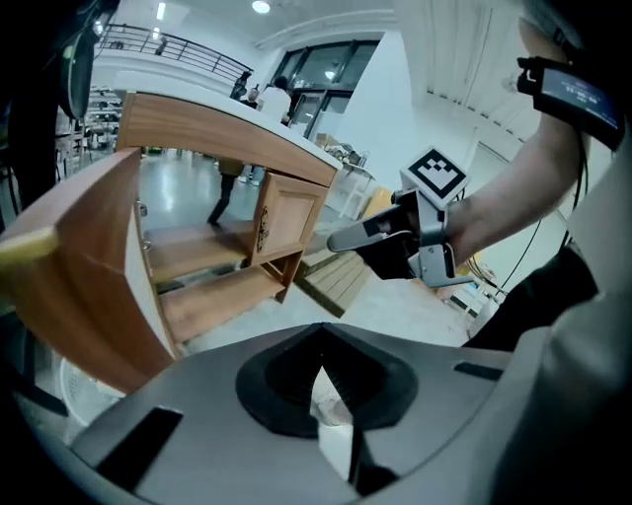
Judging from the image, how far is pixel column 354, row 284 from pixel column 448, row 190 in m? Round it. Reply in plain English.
My estimate is 1.08 meters.
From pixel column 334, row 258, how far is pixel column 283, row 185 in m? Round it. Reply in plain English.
Roughly 1.01 meters in a straight line.
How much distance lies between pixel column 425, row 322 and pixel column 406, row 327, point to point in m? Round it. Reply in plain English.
Around 0.36 meters.
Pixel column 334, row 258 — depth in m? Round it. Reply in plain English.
Somewhere near 1.31 meters.
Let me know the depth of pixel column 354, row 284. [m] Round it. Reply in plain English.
Somewhere near 1.14 meters.
